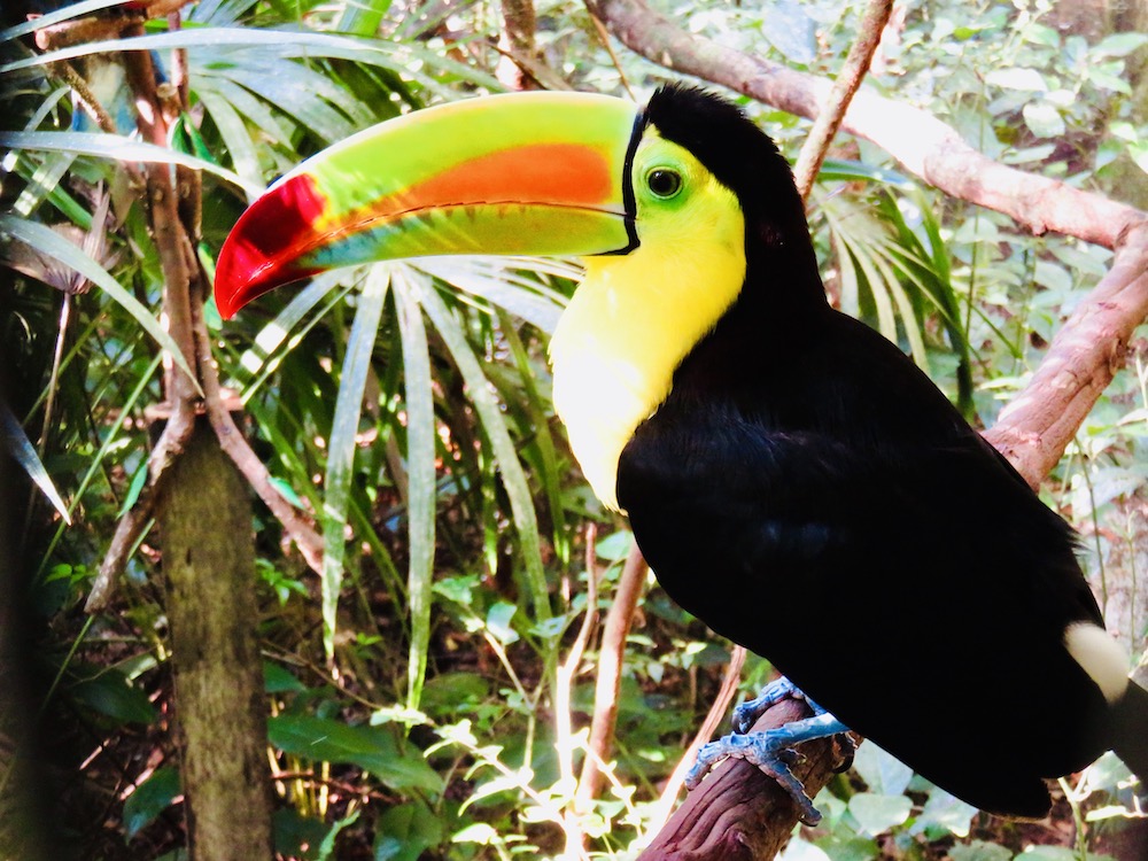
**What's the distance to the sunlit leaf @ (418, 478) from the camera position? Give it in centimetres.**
77.4 cm

